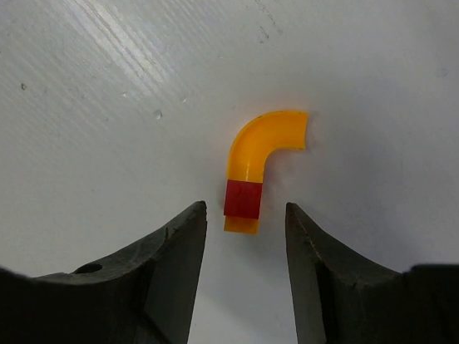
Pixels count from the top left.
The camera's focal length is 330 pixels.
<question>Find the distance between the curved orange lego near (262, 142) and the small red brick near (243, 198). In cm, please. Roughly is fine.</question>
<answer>roughly 3 cm</answer>
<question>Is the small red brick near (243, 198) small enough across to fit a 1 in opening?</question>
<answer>yes</answer>
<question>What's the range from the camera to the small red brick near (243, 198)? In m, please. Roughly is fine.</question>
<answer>roughly 0.15 m</answer>
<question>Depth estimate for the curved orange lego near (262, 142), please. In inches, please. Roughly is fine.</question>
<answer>roughly 5 in</answer>
